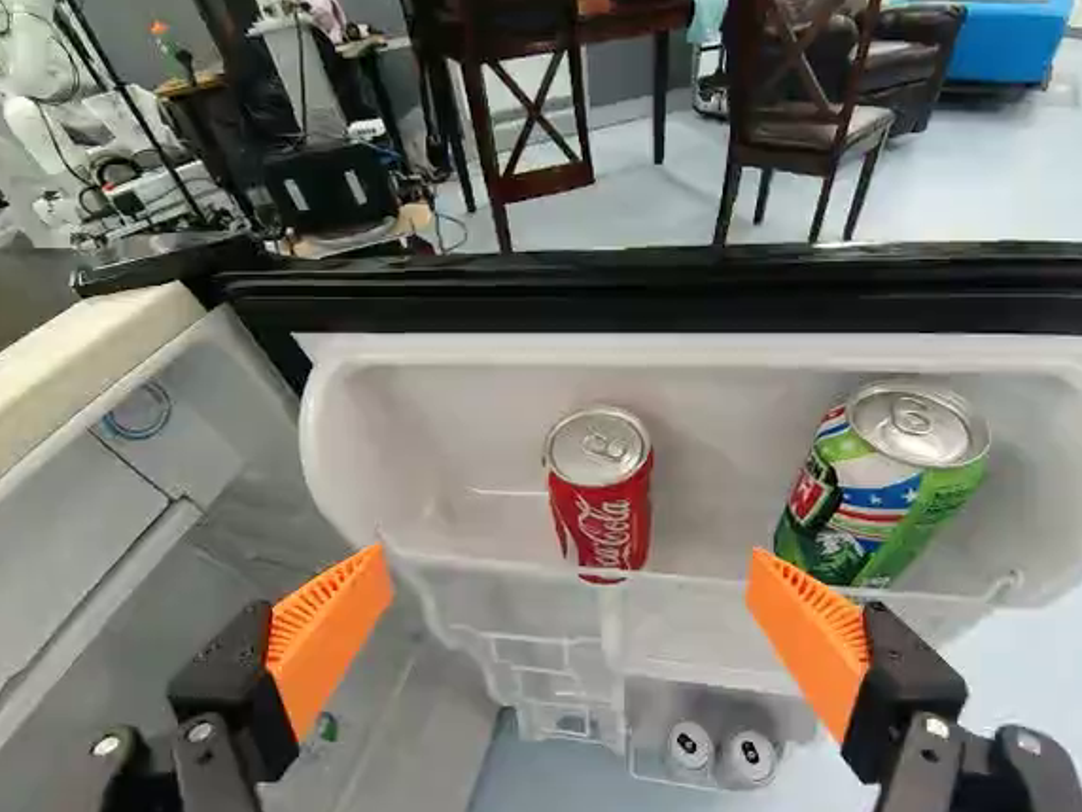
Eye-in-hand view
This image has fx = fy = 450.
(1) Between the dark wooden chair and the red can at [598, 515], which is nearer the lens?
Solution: red can
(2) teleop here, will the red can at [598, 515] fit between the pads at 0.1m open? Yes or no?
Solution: Yes
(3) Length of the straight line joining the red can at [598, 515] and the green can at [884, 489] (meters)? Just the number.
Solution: 0.124
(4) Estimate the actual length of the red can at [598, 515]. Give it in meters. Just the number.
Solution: 0.092
